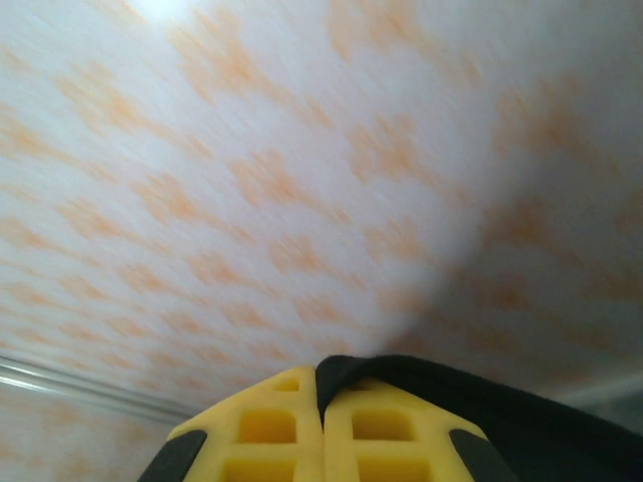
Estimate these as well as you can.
Let me know the depth of the spot at pixel <515, 217>. Measure in m. Return JSON.

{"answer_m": 0.297}

Let me know the depth of the spot at pixel <177, 179>. Measure in m. Return JSON.

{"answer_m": 0.310}

Let me know the depth of the spot at pixel <133, 245>. Measure in m. Return JSON.

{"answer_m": 0.384}

